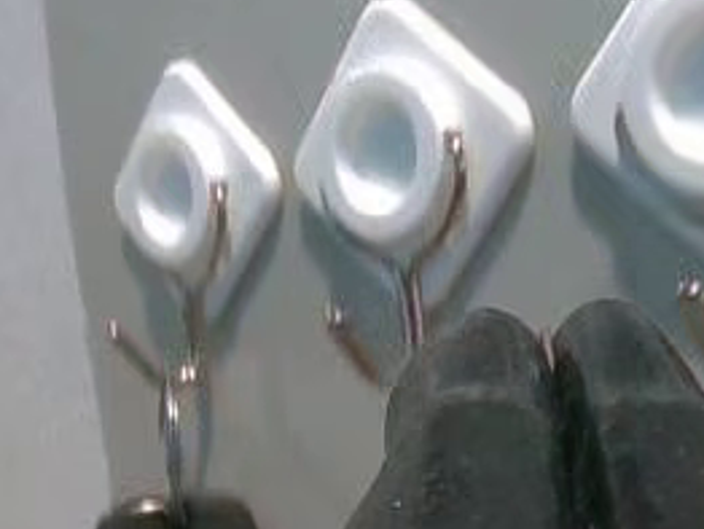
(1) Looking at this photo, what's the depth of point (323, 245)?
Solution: about 20.2 cm
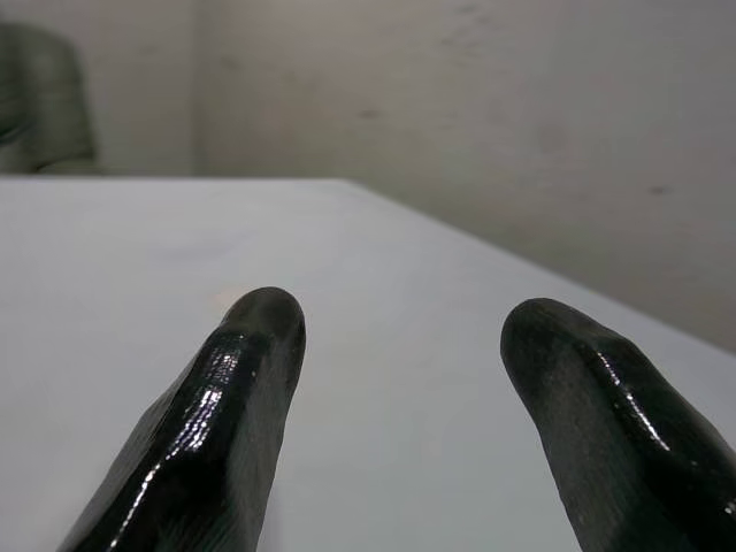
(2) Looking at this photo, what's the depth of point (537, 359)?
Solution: about 8.9 cm
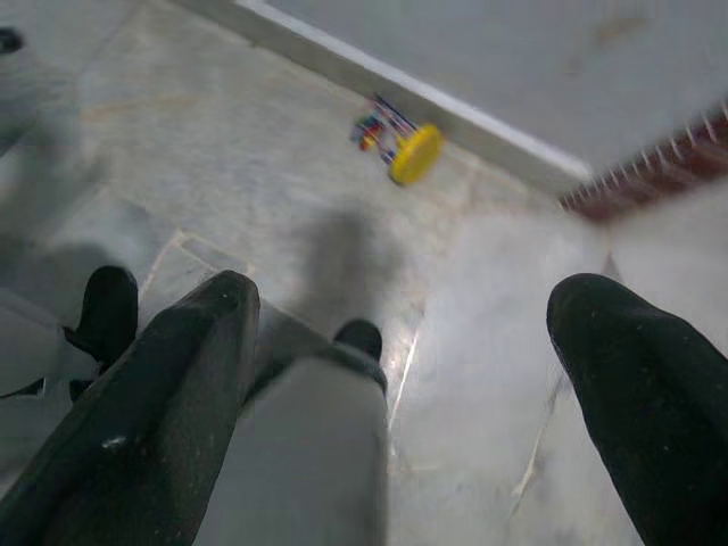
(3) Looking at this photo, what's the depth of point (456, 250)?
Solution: about 63.7 cm
